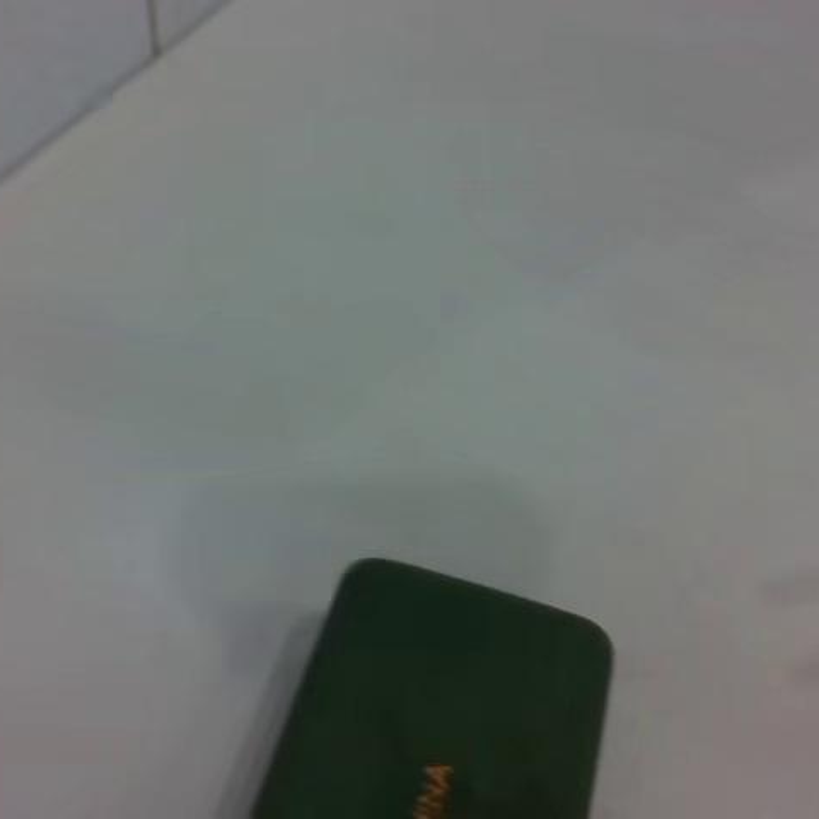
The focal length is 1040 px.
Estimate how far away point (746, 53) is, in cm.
45.0
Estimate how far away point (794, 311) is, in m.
0.346
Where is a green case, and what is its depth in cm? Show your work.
Pixel: (451, 703)
Edges: (301, 686), (599, 735)
Size in pixels = √((599 - 301)² + (735 - 686)²) = 302 px
Real size ≈ 6.8 cm
Depth = focal length · real size / size in pixels = 1040 · 6.8 / 302 = 23.4 cm
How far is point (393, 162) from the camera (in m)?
0.392
